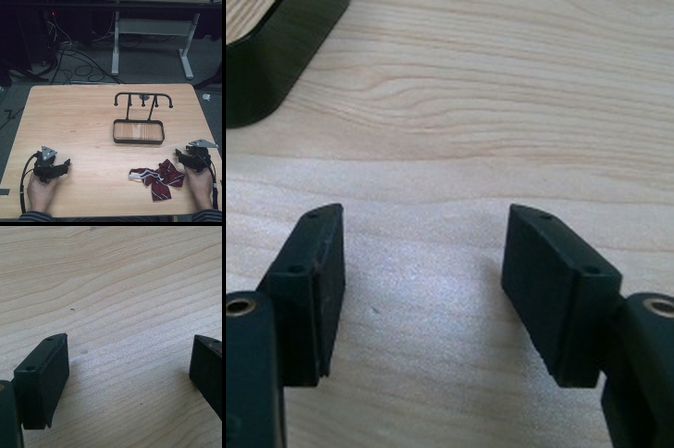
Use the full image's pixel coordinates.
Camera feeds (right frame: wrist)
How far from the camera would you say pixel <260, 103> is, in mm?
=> 124 mm, roughly.
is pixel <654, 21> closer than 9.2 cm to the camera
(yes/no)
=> no
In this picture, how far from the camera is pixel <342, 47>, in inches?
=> It's roughly 6.0 in from the lens.
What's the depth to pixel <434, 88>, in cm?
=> Close to 14.7 cm.
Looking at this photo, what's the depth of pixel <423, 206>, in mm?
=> 121 mm from the camera.
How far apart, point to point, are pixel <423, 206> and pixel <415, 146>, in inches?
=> Best guess: 0.9 in.
